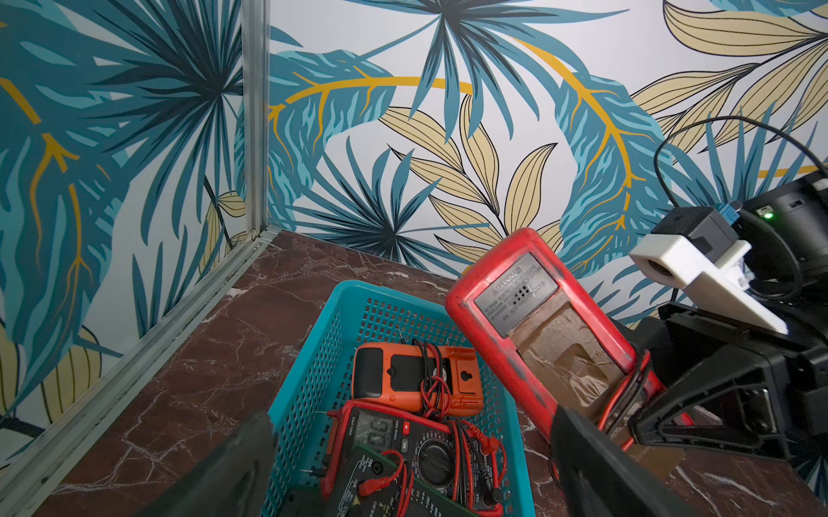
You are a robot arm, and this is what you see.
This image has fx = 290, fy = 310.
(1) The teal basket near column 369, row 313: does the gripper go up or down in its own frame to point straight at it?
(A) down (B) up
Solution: (A) down
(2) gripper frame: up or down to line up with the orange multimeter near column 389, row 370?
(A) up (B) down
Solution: (B) down
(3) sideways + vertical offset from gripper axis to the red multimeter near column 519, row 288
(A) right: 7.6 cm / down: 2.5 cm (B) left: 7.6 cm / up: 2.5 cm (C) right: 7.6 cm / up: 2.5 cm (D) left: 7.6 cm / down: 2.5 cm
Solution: (A) right: 7.6 cm / down: 2.5 cm
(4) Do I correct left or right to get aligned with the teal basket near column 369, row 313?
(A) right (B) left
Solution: (B) left
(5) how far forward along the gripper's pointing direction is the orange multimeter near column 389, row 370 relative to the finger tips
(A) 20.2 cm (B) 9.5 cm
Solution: (A) 20.2 cm
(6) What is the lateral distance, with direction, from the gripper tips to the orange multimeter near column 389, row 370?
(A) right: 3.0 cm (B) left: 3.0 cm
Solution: (B) left: 3.0 cm
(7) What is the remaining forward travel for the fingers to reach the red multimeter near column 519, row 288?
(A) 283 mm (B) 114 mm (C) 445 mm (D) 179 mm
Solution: (B) 114 mm
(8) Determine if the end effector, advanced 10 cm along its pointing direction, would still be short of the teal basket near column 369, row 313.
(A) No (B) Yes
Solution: (B) Yes
